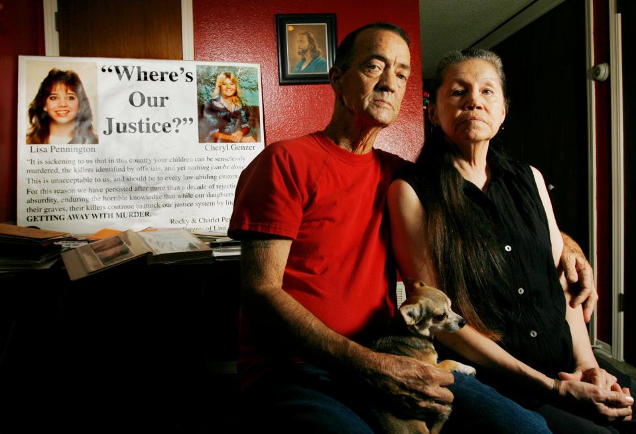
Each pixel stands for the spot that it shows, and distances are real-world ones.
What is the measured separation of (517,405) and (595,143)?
2.85m

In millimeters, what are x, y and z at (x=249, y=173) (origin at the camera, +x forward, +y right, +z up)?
(1179, -206, 131)

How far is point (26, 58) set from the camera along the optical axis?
6.86 feet

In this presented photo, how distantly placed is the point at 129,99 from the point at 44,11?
716 millimetres

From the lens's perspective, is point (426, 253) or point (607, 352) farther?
point (607, 352)

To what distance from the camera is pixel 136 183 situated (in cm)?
223

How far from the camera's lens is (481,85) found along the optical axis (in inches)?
48.7

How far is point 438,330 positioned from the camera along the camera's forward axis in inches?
41.9

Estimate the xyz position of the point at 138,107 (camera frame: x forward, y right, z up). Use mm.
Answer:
(2207, -1012, 617)

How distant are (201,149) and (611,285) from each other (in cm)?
315

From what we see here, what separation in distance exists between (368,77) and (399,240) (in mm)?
512

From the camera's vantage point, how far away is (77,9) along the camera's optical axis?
2.27 metres

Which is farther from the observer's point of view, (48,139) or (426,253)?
(48,139)

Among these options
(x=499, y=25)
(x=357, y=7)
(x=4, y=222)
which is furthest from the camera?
(x=499, y=25)

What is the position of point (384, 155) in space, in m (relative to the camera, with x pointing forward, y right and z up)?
(1.37, 0.24, 0.22)

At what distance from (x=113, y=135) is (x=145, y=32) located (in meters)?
0.67

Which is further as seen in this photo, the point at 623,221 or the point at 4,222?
the point at 623,221

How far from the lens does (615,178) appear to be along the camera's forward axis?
2898 millimetres

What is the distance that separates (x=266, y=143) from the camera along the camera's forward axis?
2.44 meters

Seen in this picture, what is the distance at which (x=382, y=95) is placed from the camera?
1207mm

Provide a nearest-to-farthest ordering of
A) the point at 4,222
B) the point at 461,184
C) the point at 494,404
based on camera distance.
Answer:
the point at 494,404
the point at 461,184
the point at 4,222

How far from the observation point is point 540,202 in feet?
4.39

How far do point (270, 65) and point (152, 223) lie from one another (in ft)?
3.97
